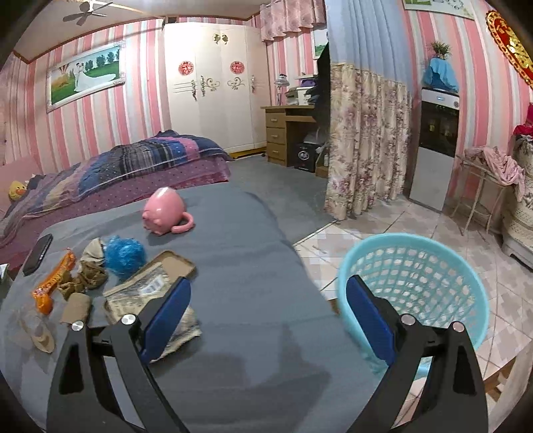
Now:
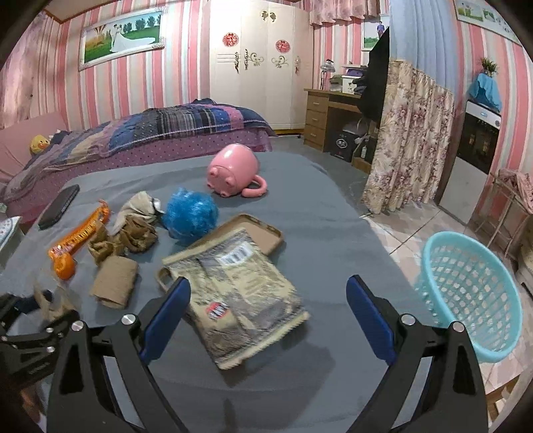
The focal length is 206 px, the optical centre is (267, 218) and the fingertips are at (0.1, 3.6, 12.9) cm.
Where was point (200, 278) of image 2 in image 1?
[127, 305]
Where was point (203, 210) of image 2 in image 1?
[128, 252]
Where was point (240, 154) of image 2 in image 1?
[164, 197]
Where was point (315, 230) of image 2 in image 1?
[226, 257]
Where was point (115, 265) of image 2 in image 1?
[75, 300]
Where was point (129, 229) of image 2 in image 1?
[84, 272]
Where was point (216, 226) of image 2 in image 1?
[145, 263]
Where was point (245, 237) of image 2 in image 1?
[161, 271]
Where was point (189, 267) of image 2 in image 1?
[120, 297]
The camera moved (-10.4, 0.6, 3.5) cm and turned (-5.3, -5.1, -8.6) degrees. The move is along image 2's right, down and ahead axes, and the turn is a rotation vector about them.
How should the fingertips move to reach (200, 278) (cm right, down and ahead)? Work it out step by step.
Same point in image 1: (127, 305)
Lens distortion: too large to triangulate
Estimated depth ≈ 18.1 cm
Right of the camera ≈ -6.3 cm
Down from the camera ≈ 5.7 cm
From the fingertips = (right, down, depth) - fingertips = (-6.3, 5.7, 18.1) - (0.1, 3.6, 12.9) = (-6.4, 2.1, 5.2) cm
If I closed now, would that point be between the fingertips? no
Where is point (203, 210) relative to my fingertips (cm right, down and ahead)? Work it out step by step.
Same point in image 1: (128, 252)
Lens distortion: too large to triangulate
Estimated depth ≈ 22.1 cm
Right of the camera ≈ -7.1 cm
Down from the camera ≈ -1.0 cm
From the fingertips = (right, down, depth) - fingertips = (-7.1, -1.0, 22.1) - (0.1, 3.6, 12.9) = (-7.2, -4.6, 9.2) cm
If I closed now, would that point be between the fingertips? no
